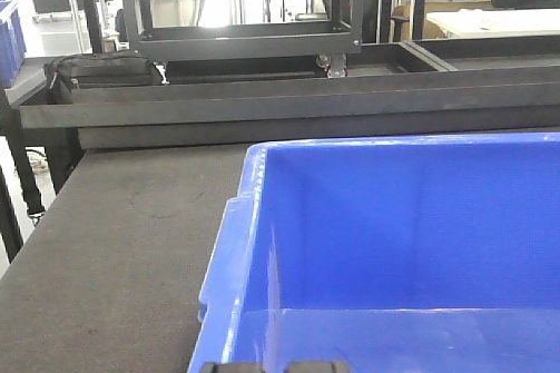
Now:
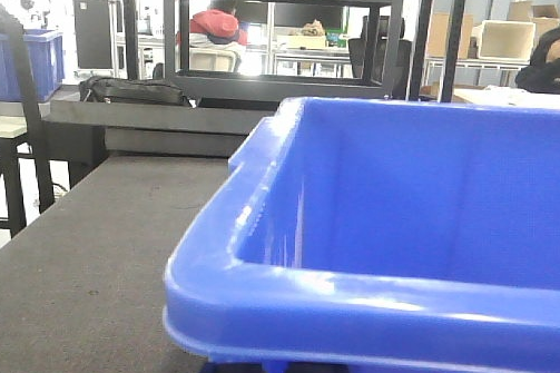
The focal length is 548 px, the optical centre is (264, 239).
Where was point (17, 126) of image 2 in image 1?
out of view
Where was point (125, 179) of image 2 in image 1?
[105, 185]
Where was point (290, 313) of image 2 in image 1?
out of view
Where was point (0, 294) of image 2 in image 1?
[8, 342]
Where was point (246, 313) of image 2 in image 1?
out of view
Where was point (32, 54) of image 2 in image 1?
out of view
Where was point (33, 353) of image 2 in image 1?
out of view
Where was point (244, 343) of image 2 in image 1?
out of view
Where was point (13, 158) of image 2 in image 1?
out of view
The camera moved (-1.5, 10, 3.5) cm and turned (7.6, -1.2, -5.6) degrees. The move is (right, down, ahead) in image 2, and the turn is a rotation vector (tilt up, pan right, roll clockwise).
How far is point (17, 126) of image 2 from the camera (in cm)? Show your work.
In image 1: out of view, so can't triangulate
Depth by eye ≈ 136.5 cm
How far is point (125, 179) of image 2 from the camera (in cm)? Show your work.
In image 1: (105, 185)
Lens distortion: small
With the camera's turn undone = (105, 185) rotated by (-7.6, 1.2, 5.6) degrees = (121, 243)
Shift in y = 243 − 179 = 64 px
Pixels from centre = 243 − 239 = 4 px
Depth = (focal length × move down − pixels from centre × move ahead) / shift = (548 × 10 − 4 × 3.5) / 64 = (5480 − 14) / 64 = 5466 / 64 = 85.4 cm
